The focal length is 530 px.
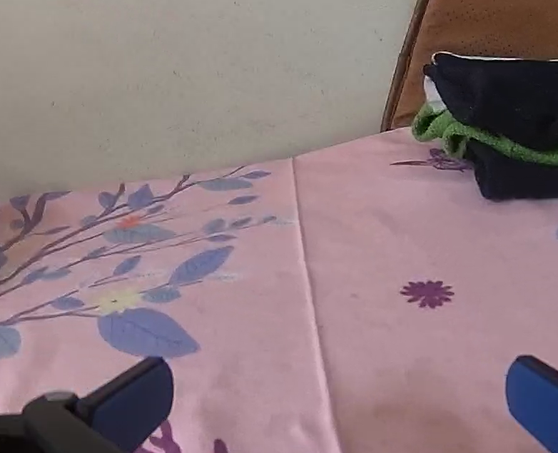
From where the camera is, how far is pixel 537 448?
0.157 meters

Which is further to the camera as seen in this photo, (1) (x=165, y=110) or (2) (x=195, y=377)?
(1) (x=165, y=110)

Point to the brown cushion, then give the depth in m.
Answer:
[540, 19], 0.471 m

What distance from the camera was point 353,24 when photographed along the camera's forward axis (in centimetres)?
48.2

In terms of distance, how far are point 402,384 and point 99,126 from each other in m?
0.411

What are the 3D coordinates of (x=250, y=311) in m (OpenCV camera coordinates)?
(-0.015, 0.044, 0.273)

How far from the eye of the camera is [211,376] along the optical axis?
228 millimetres

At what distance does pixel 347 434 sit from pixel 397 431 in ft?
0.060

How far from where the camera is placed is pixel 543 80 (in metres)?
0.342

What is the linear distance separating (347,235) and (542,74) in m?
0.193

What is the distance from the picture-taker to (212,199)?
444mm

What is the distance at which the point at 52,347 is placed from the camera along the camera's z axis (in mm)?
269

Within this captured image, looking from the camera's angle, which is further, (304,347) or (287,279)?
(287,279)

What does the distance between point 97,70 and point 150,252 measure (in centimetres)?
22.3

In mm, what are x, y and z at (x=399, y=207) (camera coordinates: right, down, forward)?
(82, -13, 357)

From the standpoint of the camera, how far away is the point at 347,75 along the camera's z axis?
1.649 feet

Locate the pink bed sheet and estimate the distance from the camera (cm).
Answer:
(404, 247), 30.7 cm

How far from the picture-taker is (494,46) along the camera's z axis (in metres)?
0.482

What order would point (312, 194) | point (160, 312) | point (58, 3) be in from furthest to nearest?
point (58, 3) → point (312, 194) → point (160, 312)
